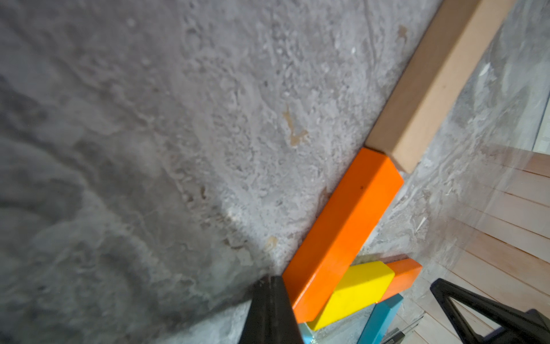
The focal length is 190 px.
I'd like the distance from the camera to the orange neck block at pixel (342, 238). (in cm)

Looks like 9.0 cm.

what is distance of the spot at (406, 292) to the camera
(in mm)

The camera is 305 mm from the spot at (406, 292).

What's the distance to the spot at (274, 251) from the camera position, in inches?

Roughly 3.5 in.

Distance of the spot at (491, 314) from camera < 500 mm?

Yep

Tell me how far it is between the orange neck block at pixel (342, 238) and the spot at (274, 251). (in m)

roughly 0.032 m

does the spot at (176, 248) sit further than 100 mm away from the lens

Nope

